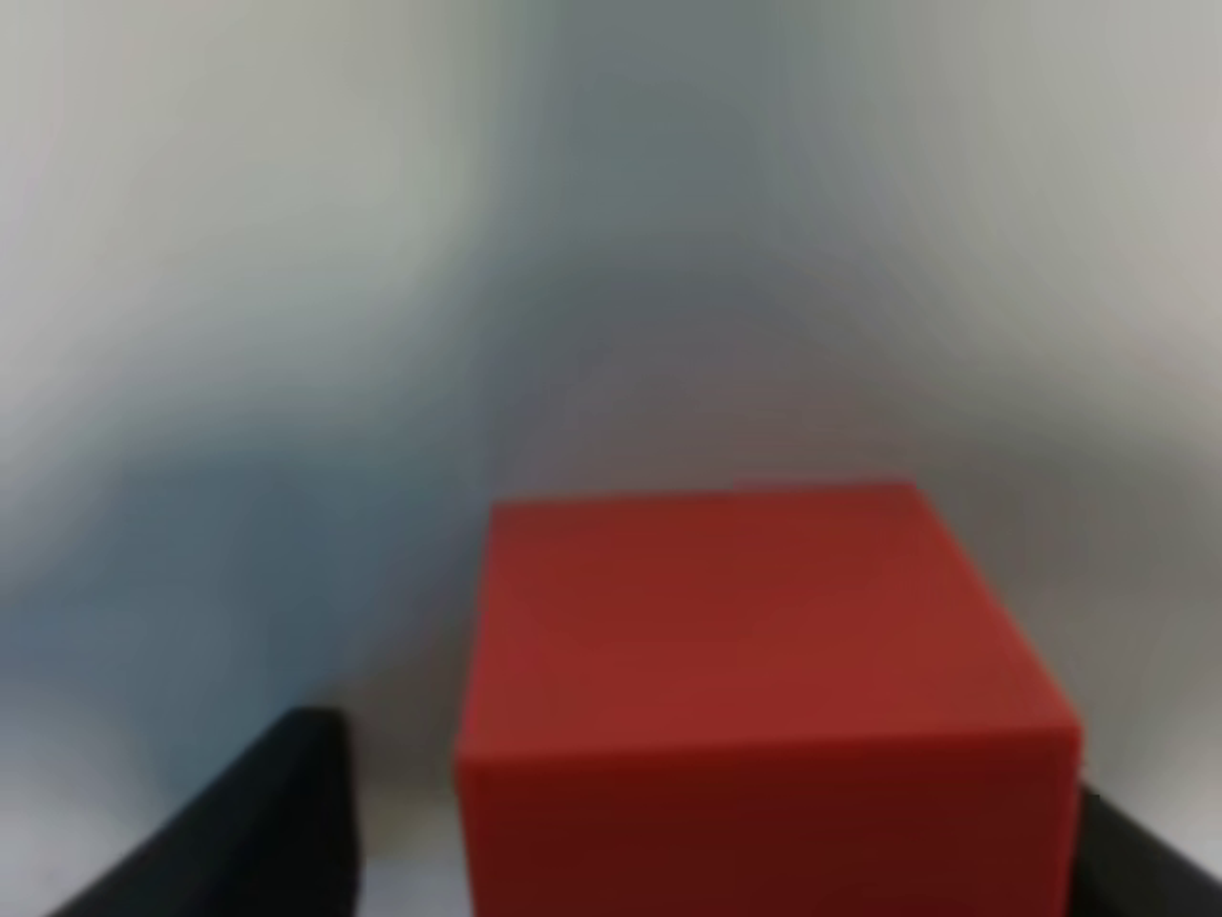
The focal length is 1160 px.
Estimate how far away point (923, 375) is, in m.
0.098
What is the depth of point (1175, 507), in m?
0.103
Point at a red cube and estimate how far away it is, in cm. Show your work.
Location: (764, 690)
Edges: (466, 700), (1064, 700)
Apparent span = 1064 − 466 = 598 px
True span ≈ 3.9 cm
Distance = focal length × true span ÷ apparent span = 1160 × 3.9 ÷ 598 = 7.6 cm
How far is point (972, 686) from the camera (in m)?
0.078
